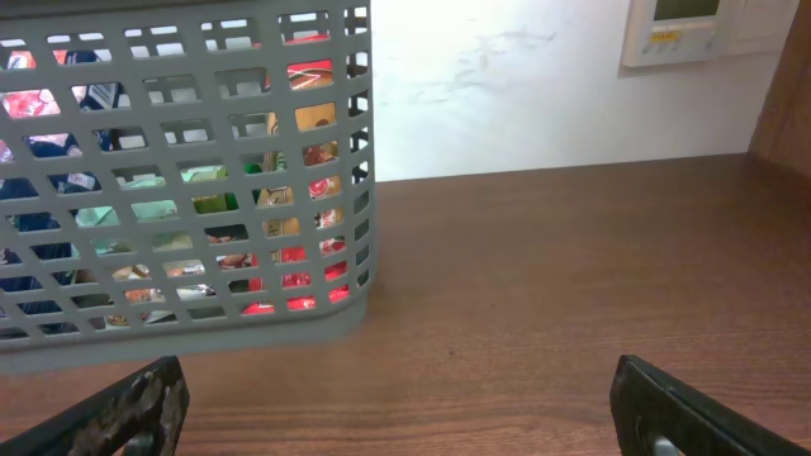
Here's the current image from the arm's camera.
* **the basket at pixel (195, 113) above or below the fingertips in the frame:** above
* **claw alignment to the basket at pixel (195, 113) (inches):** left by 4.4; up by 1.4
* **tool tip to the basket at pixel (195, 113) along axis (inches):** 6.1
